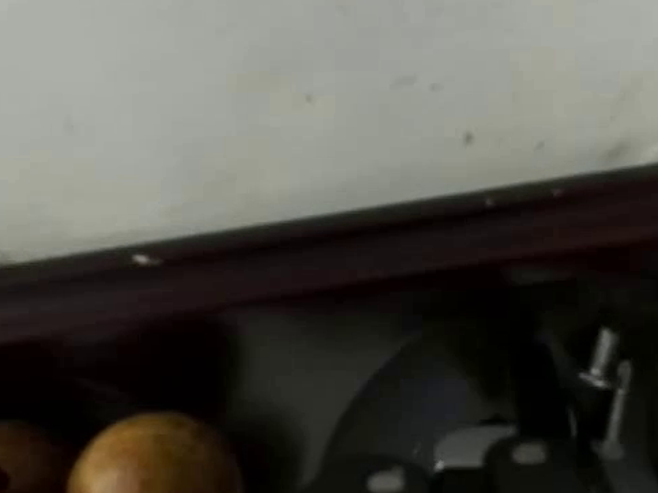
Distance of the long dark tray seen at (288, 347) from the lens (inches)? 6.3 inches
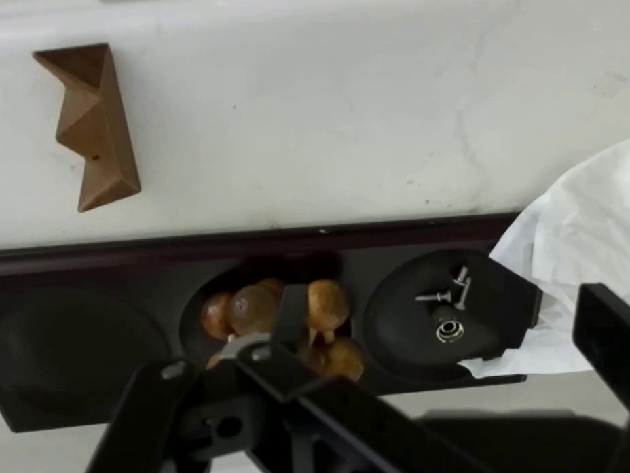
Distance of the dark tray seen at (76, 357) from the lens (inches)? 10.5 inches
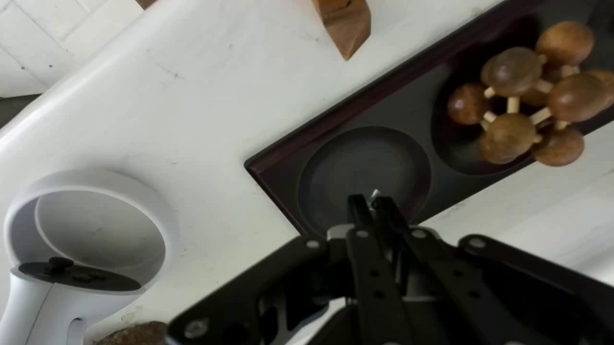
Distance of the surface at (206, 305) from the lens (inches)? 3.6 inches
